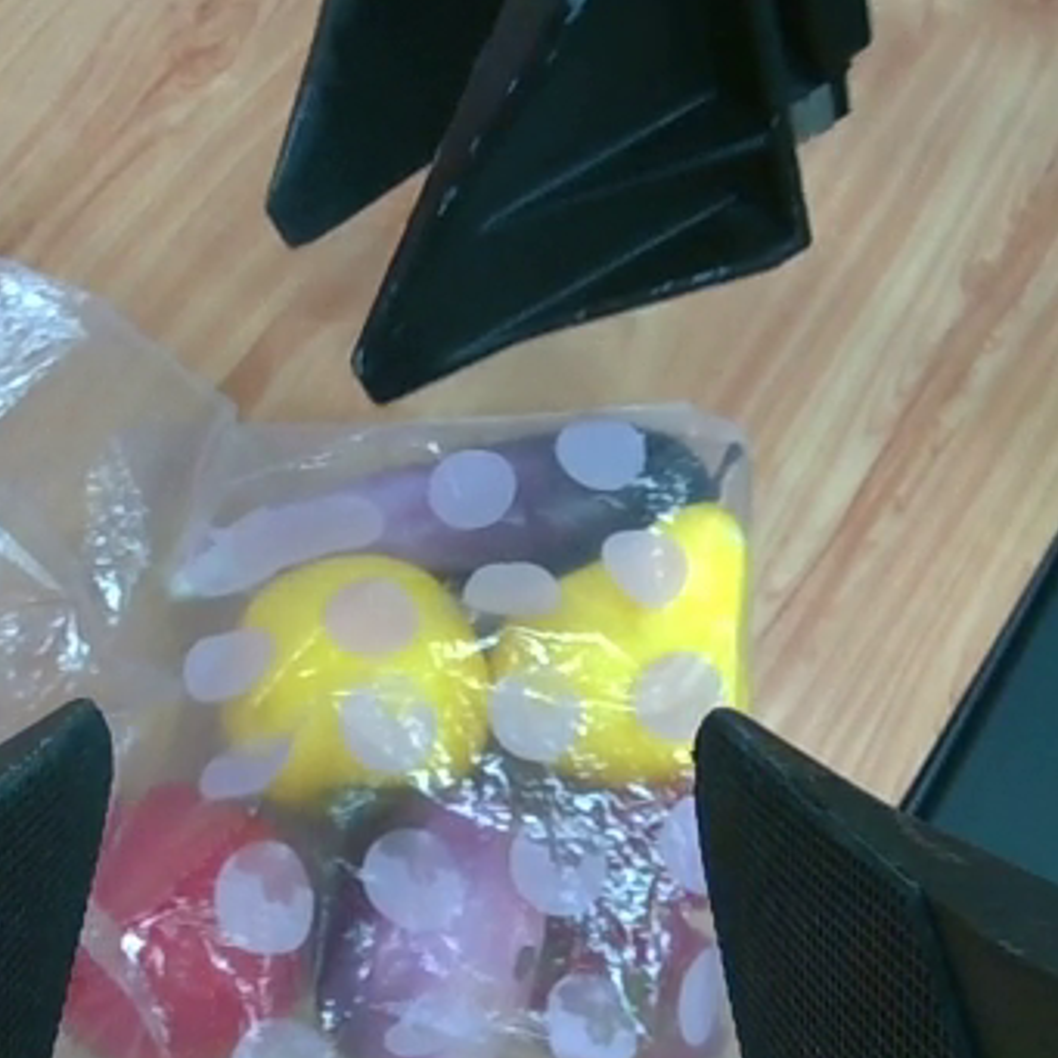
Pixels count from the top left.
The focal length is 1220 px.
> If the red apple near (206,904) should be pushed toward the yellow fruit near (606,687), do the fingers go on its left or right side in the camera image? Answer in JSON.
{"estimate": "left"}
> For the shortest reach from an image edge to the red apple, should the arm enter from the left or right edge? Answer in JSON.
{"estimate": "left"}
> If this photo were rotated 180 degrees, which would then sit nearer the bottom edge, the red apple or the yellow fruit near (606,687)? Answer in JSON.
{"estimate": "the yellow fruit"}
